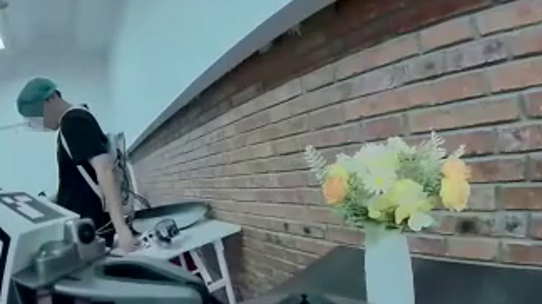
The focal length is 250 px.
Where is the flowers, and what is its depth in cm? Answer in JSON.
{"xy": [395, 182], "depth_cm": 29.2}
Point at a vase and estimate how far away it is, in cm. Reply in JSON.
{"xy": [388, 271], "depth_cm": 33.5}
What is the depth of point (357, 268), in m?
0.607
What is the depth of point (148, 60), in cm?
146.8
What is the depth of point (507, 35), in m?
0.372
